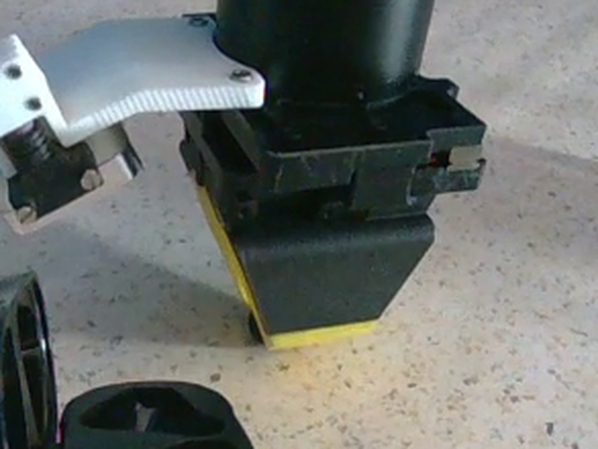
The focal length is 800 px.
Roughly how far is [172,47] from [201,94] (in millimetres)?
26

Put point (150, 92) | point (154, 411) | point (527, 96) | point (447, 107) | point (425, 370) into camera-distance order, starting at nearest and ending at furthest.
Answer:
point (154, 411)
point (150, 92)
point (447, 107)
point (425, 370)
point (527, 96)

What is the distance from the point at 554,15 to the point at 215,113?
1.380ft

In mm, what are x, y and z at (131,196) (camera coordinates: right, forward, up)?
(-71, 335, 12)

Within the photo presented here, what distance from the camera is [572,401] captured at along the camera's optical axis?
0.285 m

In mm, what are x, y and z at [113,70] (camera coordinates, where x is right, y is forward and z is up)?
(-47, 200, 39)

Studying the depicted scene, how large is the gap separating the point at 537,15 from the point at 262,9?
1.380 ft

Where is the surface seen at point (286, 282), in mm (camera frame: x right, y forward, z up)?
(-4, 226, -17)

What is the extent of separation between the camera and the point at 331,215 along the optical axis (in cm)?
22.2

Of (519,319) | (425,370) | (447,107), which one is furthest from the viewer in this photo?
(519,319)

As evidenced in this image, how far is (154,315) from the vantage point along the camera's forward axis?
0.919ft

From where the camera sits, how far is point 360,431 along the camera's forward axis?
0.255m

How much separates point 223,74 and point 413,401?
0.430 ft

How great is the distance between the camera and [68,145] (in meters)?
0.193

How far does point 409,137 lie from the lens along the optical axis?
7.75 inches

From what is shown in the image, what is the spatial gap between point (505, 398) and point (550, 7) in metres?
0.391

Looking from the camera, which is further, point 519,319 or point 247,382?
point 519,319

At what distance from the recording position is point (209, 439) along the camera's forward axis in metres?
0.076

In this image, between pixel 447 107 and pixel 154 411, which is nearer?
pixel 154 411

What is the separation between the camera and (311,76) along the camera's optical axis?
0.673 ft

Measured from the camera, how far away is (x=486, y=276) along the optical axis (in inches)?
13.12

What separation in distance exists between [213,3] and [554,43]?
0.216 m

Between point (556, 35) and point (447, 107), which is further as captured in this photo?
point (556, 35)
